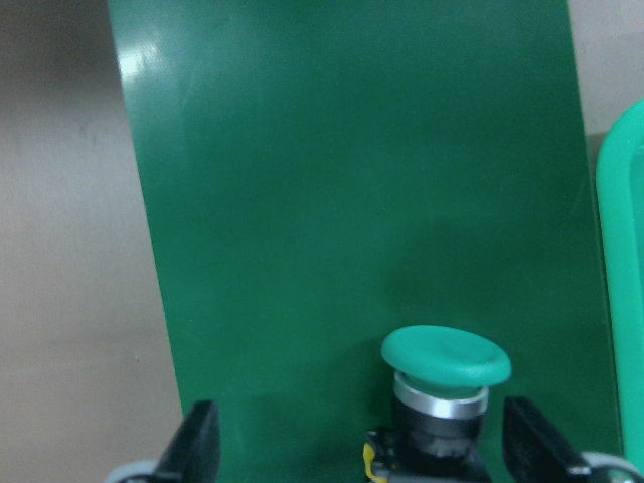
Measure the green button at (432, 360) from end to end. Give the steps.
Actual span ≈ 3.8 cm
Opposite edges: (383, 355), (510, 368)
Apparent span = √((510 - 383)² + (368 - 355)²) = 128 px
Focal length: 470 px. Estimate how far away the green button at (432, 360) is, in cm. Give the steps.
Distance = focal length × actual span / apparent span = 470 × 3.8 / 128 = 14.0 cm
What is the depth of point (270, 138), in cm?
15.2
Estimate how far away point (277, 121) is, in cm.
15.1
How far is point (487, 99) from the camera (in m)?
0.152
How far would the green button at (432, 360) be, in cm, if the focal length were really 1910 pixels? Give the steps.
Distance = focal length × actual span / apparent span = 1910 × 3.8 / 128 = 56.7 cm
